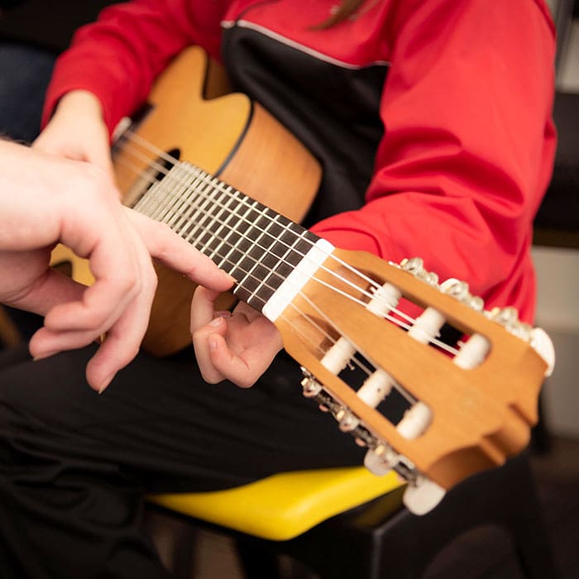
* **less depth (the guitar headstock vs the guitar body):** the guitar headstock
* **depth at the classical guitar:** 64.7 cm
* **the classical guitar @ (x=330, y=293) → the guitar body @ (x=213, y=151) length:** 31.7 cm
